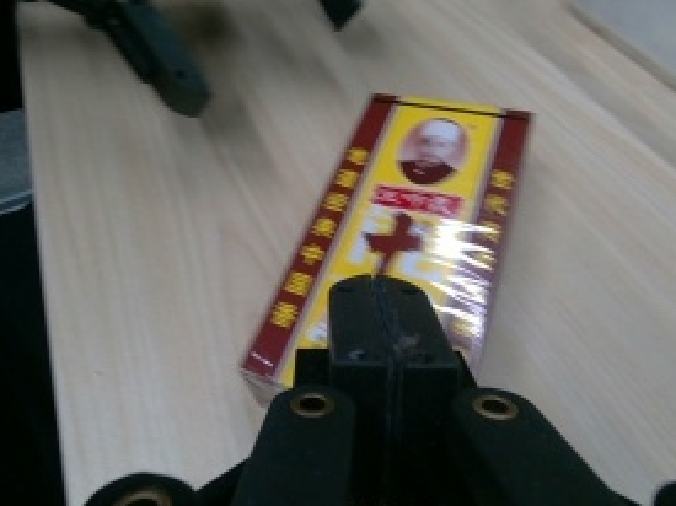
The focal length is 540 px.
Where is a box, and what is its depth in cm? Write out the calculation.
Location: (411, 217)
Edge pixels: (303, 236), (495, 279)
Size in the image = √((495 - 303)² + (279 - 236)²) = 197 px
Real size ≈ 5.7 cm
Distance = focal length × real size / size in the image = 540 × 5.7 / 197 = 15.6 cm
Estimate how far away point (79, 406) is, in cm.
16.6
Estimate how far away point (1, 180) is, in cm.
122.8
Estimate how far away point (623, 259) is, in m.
0.173
